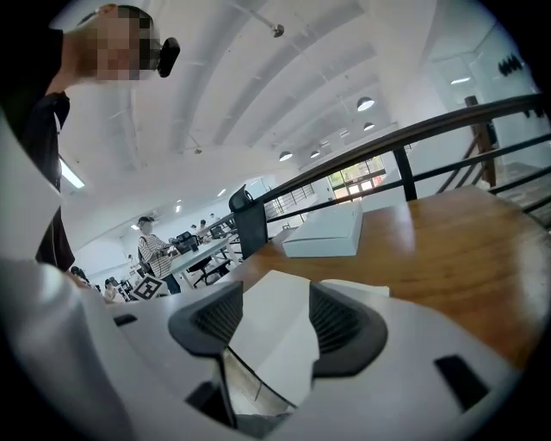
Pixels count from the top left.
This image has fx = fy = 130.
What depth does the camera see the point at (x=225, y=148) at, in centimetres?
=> Maybe 421.4 centimetres.
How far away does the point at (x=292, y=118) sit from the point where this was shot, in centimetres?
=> The point at (x=292, y=118) sits about 396.3 centimetres away.
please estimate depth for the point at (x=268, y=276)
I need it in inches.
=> Estimated at 15.4 inches.
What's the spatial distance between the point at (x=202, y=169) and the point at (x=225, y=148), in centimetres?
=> Around 114.0 centimetres.
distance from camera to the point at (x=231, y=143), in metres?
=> Looks like 4.225 metres.
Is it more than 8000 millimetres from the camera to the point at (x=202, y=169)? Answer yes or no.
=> No
